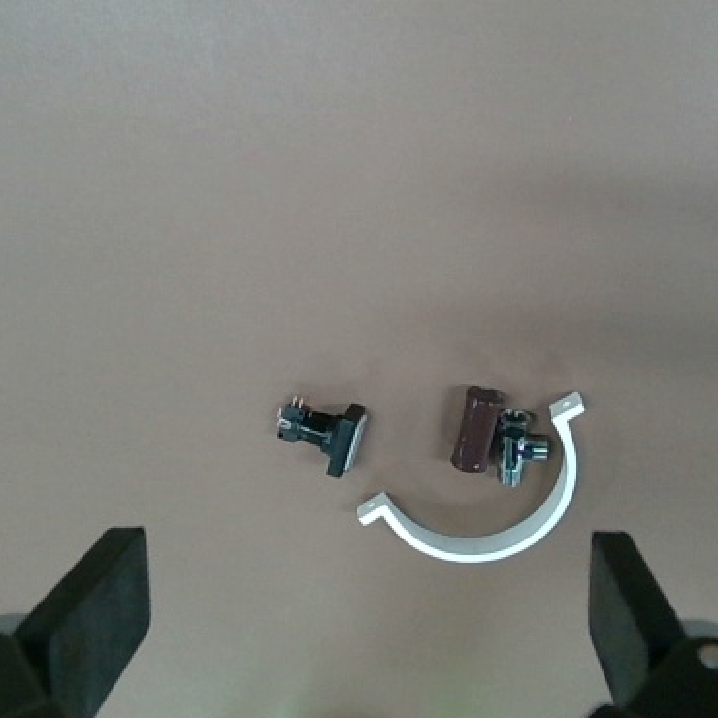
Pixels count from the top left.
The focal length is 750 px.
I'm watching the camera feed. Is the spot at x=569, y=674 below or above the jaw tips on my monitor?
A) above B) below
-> B
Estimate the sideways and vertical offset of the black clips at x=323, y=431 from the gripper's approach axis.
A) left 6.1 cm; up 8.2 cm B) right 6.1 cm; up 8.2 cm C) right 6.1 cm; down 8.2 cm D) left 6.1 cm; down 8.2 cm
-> D
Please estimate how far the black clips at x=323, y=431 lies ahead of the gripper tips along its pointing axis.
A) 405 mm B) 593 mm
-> A
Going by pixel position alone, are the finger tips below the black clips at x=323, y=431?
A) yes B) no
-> A
